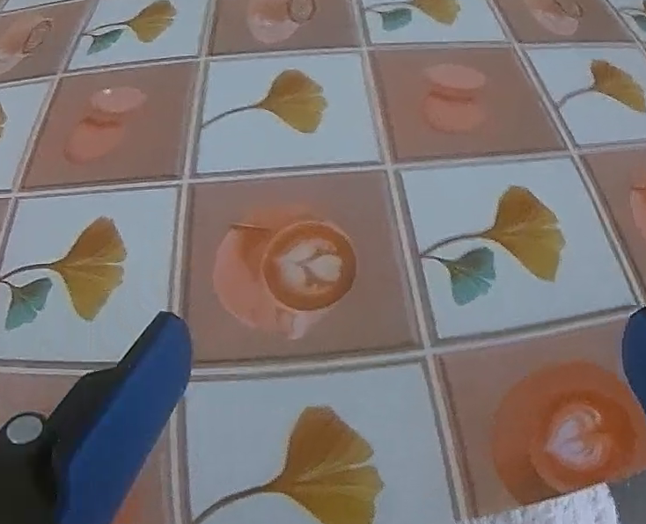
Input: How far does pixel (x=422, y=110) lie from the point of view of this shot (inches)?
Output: Roughly 11.2 in from the viewpoint.
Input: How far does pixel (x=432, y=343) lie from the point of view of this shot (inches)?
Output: Roughly 8.4 in from the viewpoint.
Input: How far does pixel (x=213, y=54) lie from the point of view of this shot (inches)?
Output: Roughly 12.4 in from the viewpoint.
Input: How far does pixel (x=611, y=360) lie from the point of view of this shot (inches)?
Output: Roughly 8.0 in from the viewpoint.
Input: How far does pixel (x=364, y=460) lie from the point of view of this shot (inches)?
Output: Roughly 7.5 in from the viewpoint.
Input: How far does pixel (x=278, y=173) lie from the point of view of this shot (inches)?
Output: Roughly 10.4 in from the viewpoint.
